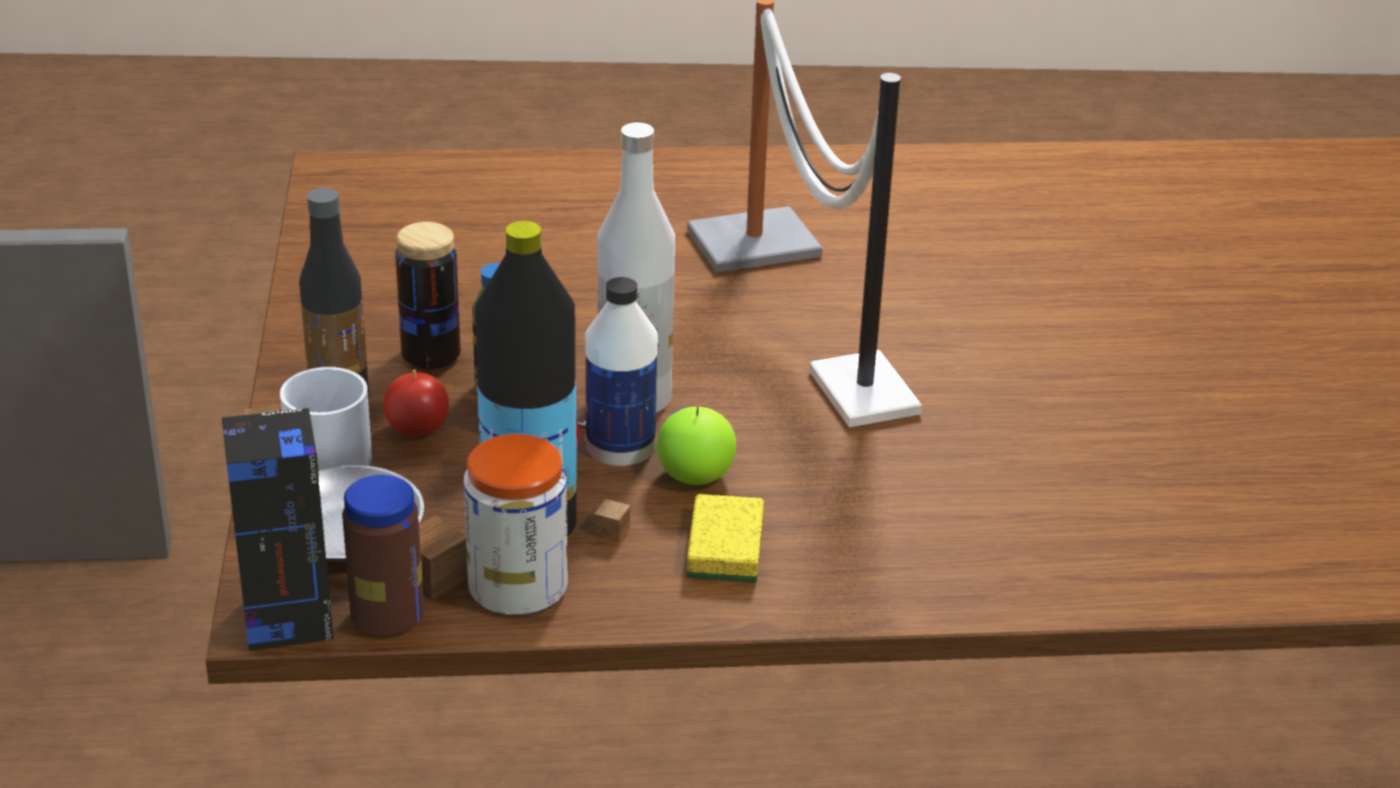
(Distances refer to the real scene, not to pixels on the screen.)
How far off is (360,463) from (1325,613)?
907 millimetres

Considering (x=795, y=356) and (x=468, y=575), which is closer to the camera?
(x=468, y=575)

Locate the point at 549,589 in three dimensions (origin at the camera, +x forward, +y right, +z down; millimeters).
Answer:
(1853, -132, 172)

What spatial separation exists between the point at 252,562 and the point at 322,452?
252 mm

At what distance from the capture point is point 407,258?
212.1 centimetres

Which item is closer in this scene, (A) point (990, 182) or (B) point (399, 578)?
(B) point (399, 578)

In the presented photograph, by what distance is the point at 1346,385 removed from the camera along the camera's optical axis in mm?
2210

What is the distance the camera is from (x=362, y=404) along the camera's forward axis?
2000mm

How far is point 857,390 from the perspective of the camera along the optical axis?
215.0cm

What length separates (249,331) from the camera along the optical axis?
3.914 m

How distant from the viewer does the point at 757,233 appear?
2.408 metres

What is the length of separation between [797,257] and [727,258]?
8.3 cm

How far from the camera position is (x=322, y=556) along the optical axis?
5.826 ft

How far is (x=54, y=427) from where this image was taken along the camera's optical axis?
3190 mm

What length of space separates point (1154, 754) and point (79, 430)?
1.668 m

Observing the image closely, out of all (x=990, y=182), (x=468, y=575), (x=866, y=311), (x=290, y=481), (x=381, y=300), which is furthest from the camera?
(x=990, y=182)

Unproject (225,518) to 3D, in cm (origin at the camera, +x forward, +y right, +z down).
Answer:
(343.6, -77.3, 20.3)
